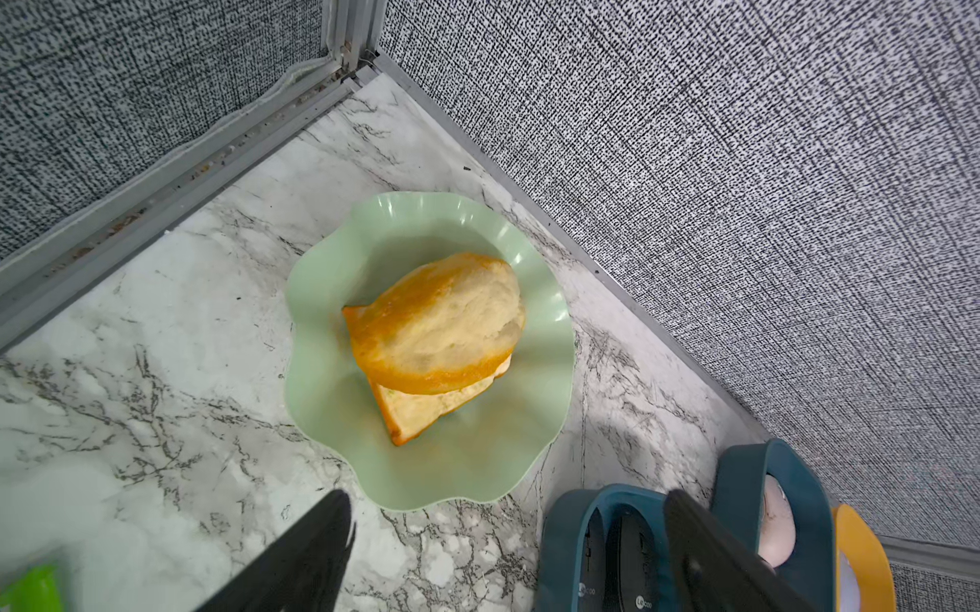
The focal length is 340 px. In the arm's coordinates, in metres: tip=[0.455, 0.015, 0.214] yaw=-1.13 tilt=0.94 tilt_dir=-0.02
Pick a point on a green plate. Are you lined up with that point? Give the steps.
Green plate: pixel (467, 460)
Spot straight below the gripper: (377, 469)
Error right in the image ≈ 0.070 m
Error up in the image ≈ 0.002 m
Image right, in the arm's axes = (cos(yaw), sin(yaw)) = (cos(-1.13), sin(-1.13)) = (0.427, -0.904)
Image up, in the arm's axes = (-sin(yaw), cos(yaw)) = (0.904, 0.427)
Move = error right · image right + error up · image up = 0.070 · (0.427, -0.904) + 0.002 · (0.904, 0.427) = (0.032, -0.062) m
Goal = tip + move = (0.455, 0.015) + (0.032, -0.062) = (0.487, -0.047) m
Distance to move = √(0.032² + (-0.062)²) = 0.070 m
Lined up (within 0.02 m)? 0.070 ≥ 0.02, so no
